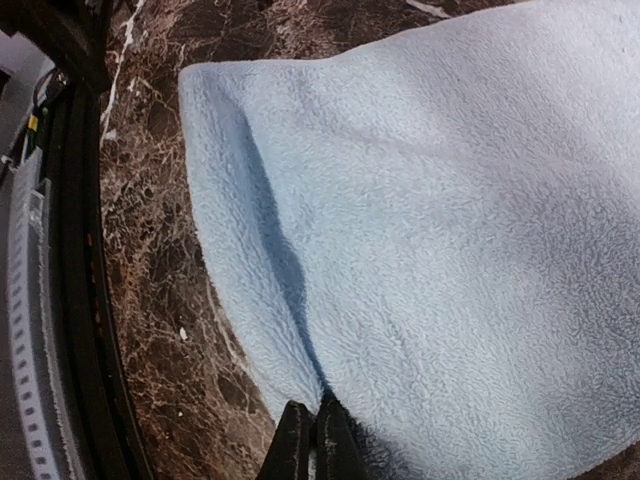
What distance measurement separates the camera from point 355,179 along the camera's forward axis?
0.112 meters

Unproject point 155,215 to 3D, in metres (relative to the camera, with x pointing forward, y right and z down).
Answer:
(0.154, -0.075, -0.012)

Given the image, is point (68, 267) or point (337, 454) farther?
point (68, 267)

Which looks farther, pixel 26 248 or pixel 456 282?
pixel 26 248

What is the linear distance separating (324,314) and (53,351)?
168 millimetres

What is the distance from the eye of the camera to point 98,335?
0.495 ft

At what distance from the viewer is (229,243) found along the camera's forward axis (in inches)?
4.37

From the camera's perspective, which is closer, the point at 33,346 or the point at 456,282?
the point at 456,282

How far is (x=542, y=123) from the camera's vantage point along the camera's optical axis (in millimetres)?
97

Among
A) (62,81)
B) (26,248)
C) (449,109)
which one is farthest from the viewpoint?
(62,81)

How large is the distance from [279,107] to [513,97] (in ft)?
0.296

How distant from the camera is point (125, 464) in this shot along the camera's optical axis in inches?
4.84

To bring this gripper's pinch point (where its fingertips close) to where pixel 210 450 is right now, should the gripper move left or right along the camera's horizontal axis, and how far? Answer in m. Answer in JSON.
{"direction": "left", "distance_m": 0.039}

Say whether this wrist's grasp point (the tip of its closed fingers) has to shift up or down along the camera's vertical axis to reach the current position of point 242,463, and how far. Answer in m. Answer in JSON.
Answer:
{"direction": "down", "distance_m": 0.031}

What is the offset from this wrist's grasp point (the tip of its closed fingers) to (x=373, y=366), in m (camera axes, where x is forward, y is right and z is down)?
(0.002, 0.018, -0.015)

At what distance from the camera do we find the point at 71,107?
232 millimetres

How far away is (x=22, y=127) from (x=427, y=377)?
0.418 m

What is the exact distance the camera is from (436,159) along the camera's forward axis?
105mm

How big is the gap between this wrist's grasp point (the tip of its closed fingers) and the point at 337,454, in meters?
0.029

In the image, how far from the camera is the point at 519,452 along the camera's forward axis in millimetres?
75

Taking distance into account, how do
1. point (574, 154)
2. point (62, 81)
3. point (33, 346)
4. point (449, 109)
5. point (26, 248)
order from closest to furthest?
point (574, 154)
point (449, 109)
point (33, 346)
point (26, 248)
point (62, 81)

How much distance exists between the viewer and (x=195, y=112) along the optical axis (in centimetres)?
12.5

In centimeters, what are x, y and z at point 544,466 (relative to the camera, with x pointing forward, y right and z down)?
(7.0, 6.9, 6.7)

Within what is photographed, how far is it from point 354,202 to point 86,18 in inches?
5.12

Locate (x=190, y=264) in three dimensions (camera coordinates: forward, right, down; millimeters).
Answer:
(138, -51, 10)

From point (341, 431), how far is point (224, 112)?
11.9 cm

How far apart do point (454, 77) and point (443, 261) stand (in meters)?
0.072
